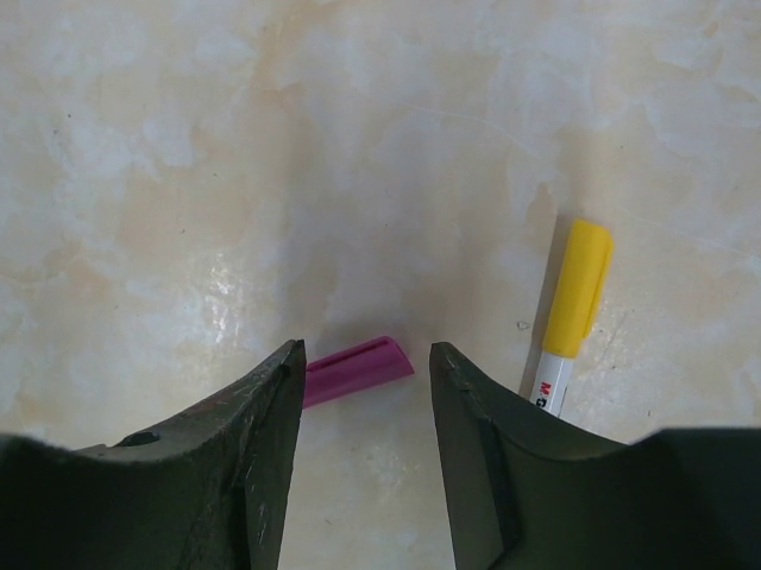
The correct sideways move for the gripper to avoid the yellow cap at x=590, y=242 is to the left.
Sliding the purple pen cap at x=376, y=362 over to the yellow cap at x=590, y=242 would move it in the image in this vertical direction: up.
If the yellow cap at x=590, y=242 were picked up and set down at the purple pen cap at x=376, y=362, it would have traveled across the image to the left.
